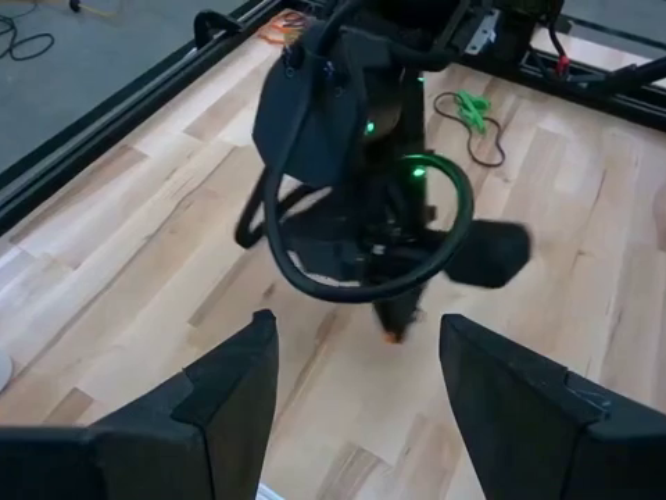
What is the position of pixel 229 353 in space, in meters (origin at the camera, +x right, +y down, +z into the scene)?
(-0.019, 0.019, 0.081)

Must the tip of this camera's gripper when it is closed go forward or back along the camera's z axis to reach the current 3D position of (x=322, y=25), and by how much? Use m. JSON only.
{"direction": "forward", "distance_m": 0.106}

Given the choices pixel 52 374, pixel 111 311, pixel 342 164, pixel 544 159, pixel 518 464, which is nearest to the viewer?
pixel 518 464

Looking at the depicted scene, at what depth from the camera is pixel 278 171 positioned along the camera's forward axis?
0.237 meters

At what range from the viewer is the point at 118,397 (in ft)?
1.216

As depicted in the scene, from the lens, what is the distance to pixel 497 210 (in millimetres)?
519

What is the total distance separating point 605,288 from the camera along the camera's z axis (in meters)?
0.465

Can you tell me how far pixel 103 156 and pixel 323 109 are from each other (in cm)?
41.3

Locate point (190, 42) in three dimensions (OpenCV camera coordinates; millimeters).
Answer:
(-687, -999, 2142)

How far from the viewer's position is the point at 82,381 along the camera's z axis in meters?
0.376

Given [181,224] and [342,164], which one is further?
[181,224]

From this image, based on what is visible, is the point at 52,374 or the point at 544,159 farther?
the point at 544,159

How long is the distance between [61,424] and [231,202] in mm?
267

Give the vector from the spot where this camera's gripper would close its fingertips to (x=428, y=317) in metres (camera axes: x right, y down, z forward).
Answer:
(0.084, 0.044, 0.323)

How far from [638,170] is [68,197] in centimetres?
68.6

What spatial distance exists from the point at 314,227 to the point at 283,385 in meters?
0.174

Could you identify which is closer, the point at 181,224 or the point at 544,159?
the point at 181,224

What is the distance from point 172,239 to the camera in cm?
46.8

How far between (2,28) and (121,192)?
2.339 m

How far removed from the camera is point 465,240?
0.885 ft

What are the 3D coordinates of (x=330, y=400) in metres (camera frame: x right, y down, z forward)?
(-0.002, 0.128, 0.382)

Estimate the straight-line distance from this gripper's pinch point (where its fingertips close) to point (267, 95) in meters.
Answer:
0.168

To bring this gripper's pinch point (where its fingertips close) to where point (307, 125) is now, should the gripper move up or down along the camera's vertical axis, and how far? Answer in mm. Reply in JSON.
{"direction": "up", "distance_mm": 84}

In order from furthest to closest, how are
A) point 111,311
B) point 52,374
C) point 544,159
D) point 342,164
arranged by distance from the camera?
point 544,159 → point 111,311 → point 52,374 → point 342,164

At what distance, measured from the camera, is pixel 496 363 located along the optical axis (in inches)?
3.10

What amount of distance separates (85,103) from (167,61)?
16.42 inches

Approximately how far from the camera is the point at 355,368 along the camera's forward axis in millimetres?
400
